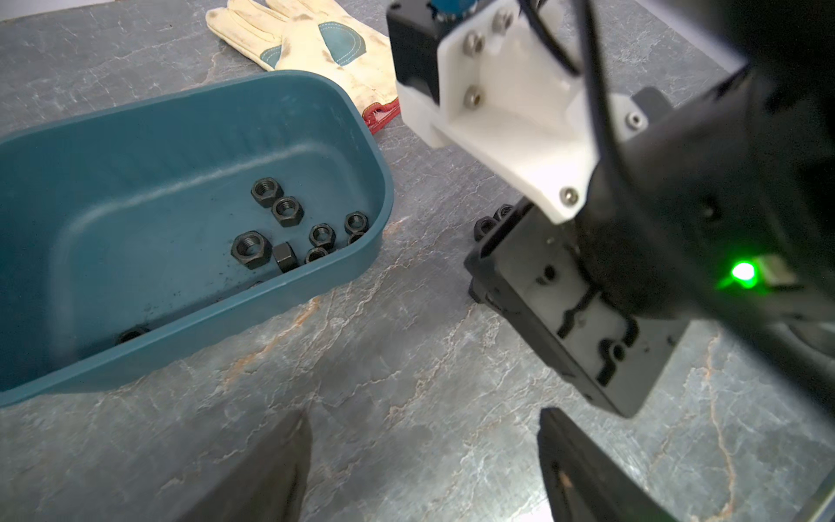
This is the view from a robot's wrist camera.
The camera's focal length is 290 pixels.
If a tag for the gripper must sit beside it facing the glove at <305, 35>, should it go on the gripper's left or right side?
left

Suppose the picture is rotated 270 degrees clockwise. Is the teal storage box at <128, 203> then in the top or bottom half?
bottom

